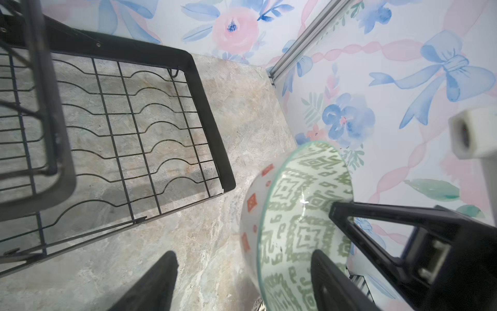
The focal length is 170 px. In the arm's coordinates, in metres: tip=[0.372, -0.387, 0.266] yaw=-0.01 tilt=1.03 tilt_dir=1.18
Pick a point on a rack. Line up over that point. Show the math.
Rack: pixel (149, 156)
Where the gripper would land: (243, 260)
Offset right in the image ≈ -0.049 m
Offset up in the image ≈ 0.146 m
Image right, in the arm's axes = (cos(yaw), sin(yaw)) = (cos(-0.01), sin(-0.01)) = (1.000, -0.010)
Image up, in the arm's axes = (-sin(yaw), cos(yaw)) = (0.010, 1.000)
Move = offset right × image right + offset up × image up = -0.049 × (1.000, -0.010) + 0.146 × (0.010, 1.000) = (-0.048, 0.146) m
Goal = tip + move = (0.372, -0.387) + (-0.048, 0.146) = (0.324, -0.241) m
Length of the move = √((-0.048)² + 0.146²) = 0.154 m
Lined up before moving (within 0.02 m)? 0.154 ≥ 0.02, so no
